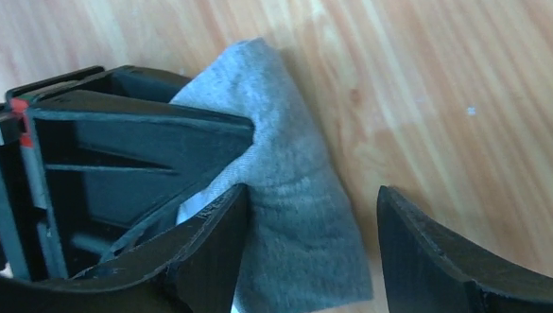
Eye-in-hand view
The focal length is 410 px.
Report the point-to-point distance between the point at (449, 89) and the point at (236, 98). Give it in millimeters.
72 mm
Would you say the point at (504, 66) lies more than 88 mm from where the camera is?
yes
Taking 300 mm as the threshold, is the point at (315, 35) beyond it from the camera?
no
For the point at (236, 98) and the point at (449, 89), which is farther from the camera?
the point at (236, 98)
How far does the camera sit from the point at (537, 178)? Give it in millimeters.
113 mm
Estimate the camera's range to the point at (480, 52). Give it in millimeters.
114 mm
